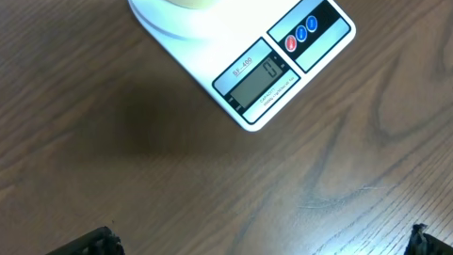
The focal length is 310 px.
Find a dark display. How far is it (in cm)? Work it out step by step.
Location: (267, 71)
Edges: (237, 102), (275, 64)
Apparent size = sqrt((275 - 237)^2 + (102 - 64)^2) = 54 px
Real size ≈ 5.1 cm
Distance from the camera = focal length * real size / apparent size = 310 * 5.1 / 54 = 29.3 cm
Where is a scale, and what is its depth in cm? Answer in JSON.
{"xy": [253, 44], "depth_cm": 29.0}
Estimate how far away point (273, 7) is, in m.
0.293
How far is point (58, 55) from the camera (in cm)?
30.8
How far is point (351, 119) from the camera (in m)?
0.305
